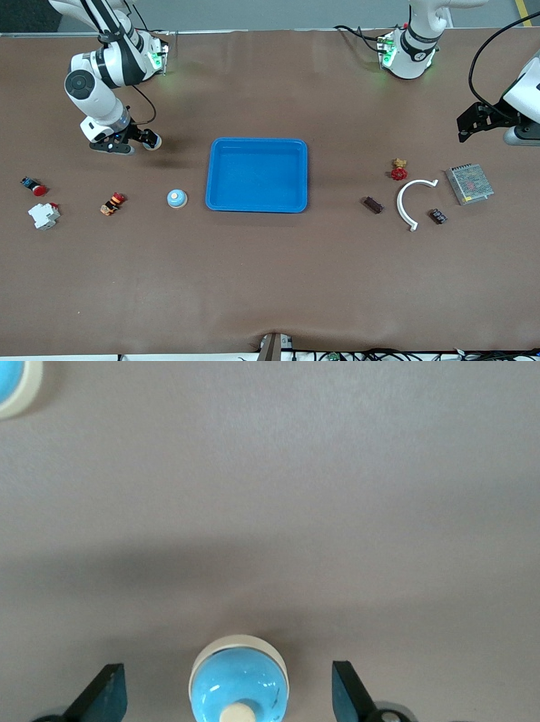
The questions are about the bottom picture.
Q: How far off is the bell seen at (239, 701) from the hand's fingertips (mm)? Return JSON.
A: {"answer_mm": 37}
